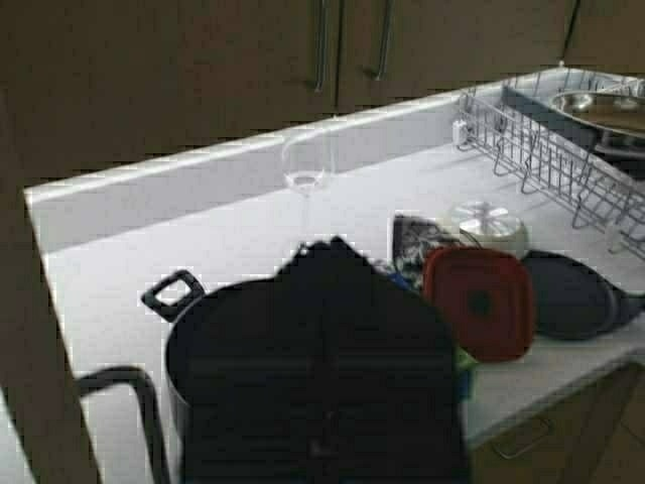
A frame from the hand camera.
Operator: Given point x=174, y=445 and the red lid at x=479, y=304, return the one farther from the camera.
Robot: red lid at x=479, y=304
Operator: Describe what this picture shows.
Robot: A dark gripper reaches over a white kitchen counter that holds a large dark pot, a wine glass, a red square lid, a black pan and a wire dish rack.
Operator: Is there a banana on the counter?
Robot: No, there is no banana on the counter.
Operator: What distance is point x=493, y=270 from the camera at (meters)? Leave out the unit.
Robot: 0.887
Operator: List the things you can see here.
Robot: Pot, wine glass, red lid, black pan, dish rack, cabinets
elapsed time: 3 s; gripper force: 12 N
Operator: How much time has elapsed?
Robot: The elapsed time is 3 seconds.
